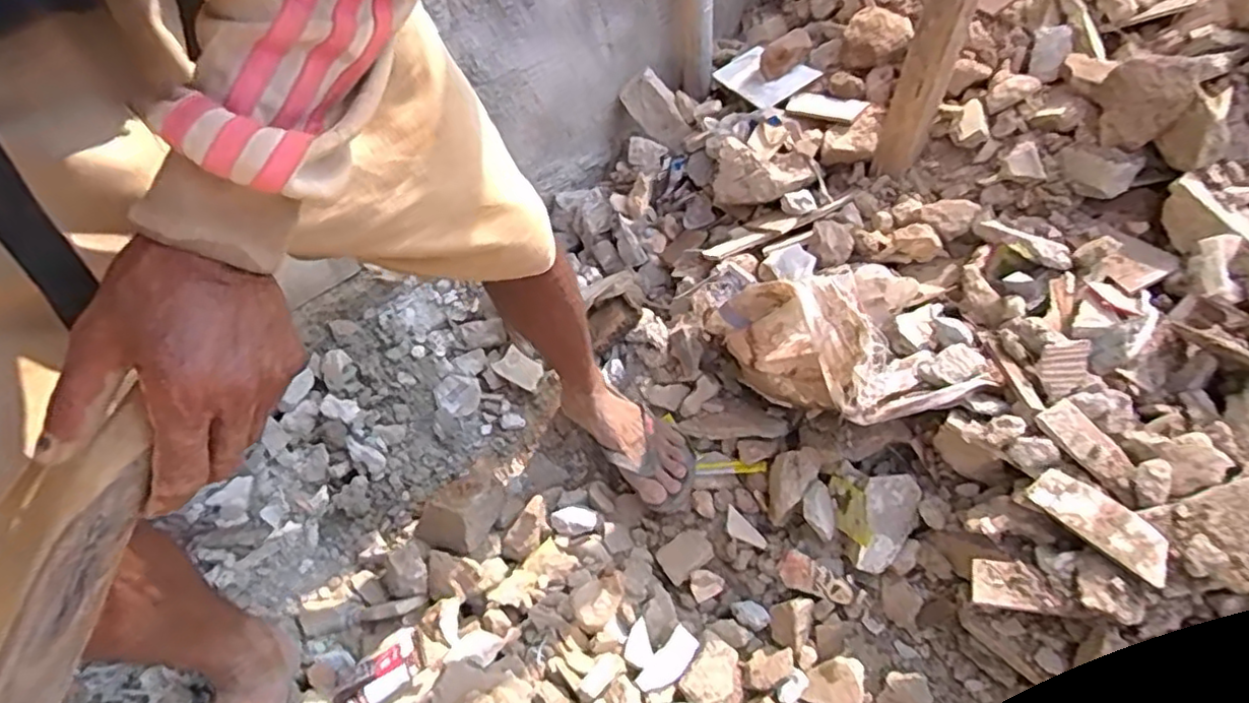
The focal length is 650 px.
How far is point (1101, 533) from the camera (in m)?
0.659
